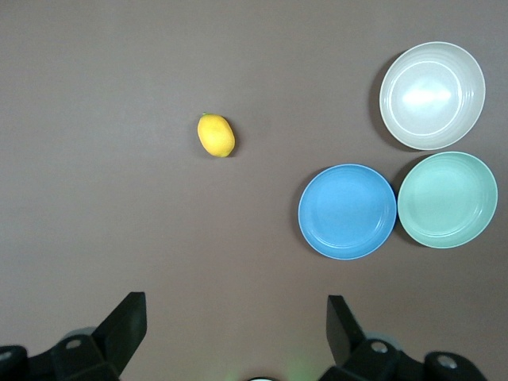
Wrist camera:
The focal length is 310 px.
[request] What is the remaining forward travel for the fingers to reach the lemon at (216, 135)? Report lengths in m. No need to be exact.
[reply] 0.41 m.
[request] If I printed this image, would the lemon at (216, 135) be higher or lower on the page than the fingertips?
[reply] Higher.
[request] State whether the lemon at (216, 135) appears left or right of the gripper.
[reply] Left.
